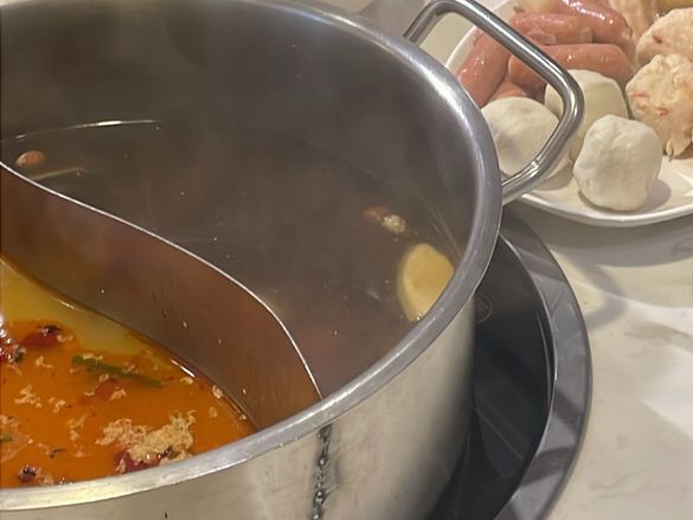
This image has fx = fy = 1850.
* **the sausage at pixel <578, 59> depth from viewpoint:** 1.09 m
